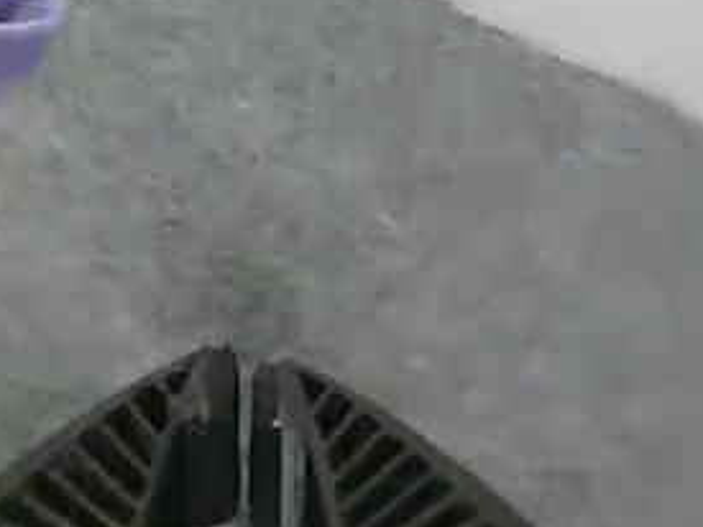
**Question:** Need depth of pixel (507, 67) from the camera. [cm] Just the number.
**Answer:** 47.4

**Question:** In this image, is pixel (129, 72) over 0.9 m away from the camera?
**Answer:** nope

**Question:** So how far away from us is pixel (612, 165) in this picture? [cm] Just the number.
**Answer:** 46.3

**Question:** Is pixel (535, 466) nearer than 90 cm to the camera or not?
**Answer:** yep

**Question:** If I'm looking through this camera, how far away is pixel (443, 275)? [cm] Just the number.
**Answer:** 40.5

